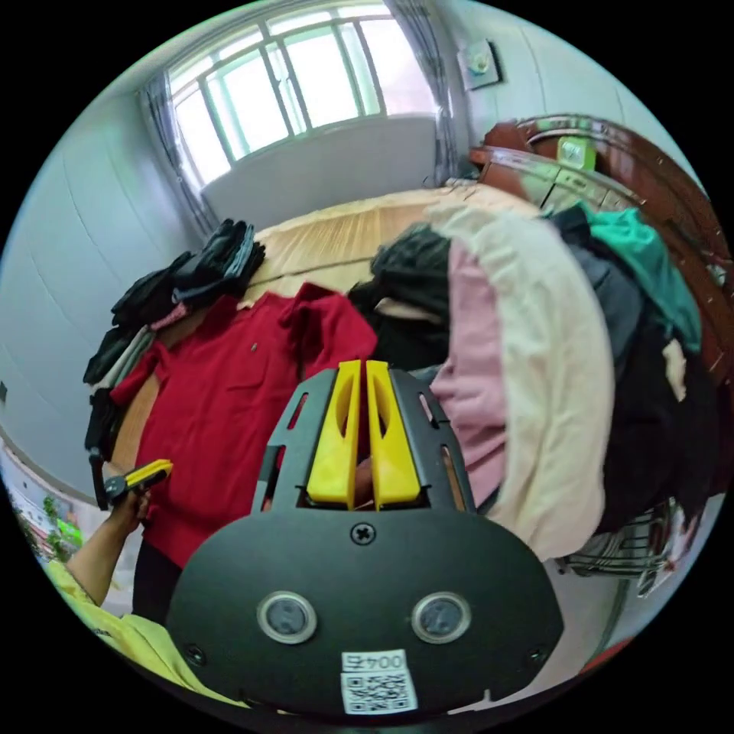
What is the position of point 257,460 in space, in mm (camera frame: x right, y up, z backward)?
(-234, -182, -388)

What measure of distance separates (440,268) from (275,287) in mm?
633

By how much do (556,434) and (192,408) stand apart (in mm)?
836

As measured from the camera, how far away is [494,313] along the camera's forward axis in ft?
1.21

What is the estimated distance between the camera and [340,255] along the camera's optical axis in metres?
0.81

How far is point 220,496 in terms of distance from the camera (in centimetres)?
34.8

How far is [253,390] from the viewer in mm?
493

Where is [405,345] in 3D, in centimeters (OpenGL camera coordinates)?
(8.3, 6.4, -47.8)

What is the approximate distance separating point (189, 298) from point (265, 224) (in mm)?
1844

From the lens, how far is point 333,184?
1.62 meters

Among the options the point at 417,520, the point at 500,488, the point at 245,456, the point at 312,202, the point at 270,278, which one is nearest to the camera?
the point at 417,520

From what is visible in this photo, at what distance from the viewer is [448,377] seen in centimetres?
34.4

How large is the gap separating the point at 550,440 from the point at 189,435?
2.582 ft

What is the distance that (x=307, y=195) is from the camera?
5.583 ft

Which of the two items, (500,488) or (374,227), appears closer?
(500,488)

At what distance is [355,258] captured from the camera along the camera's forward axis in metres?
0.77

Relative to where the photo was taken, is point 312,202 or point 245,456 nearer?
point 245,456

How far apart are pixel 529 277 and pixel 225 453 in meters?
0.72

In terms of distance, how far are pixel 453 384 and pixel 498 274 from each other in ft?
0.84

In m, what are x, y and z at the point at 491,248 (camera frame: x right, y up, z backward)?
(0.270, 0.276, -0.379)

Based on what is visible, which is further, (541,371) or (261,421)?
(261,421)

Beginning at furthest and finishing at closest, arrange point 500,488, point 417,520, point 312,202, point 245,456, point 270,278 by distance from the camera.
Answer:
point 312,202 → point 270,278 → point 245,456 → point 500,488 → point 417,520

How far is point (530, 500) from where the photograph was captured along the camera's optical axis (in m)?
0.23
